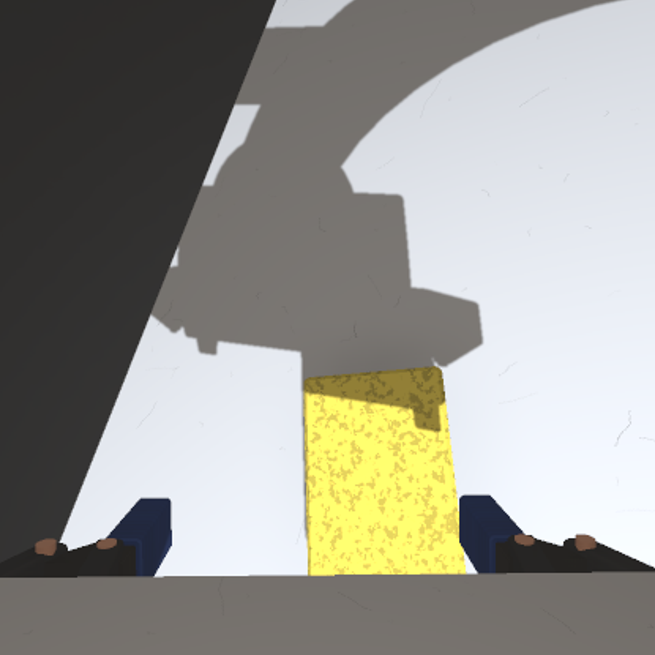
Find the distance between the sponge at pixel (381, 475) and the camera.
Around 221 millimeters
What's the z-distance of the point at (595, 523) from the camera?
Around 228 millimeters
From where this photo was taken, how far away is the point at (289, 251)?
Around 305 millimeters
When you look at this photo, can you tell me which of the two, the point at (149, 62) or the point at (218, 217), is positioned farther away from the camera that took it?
The point at (149, 62)
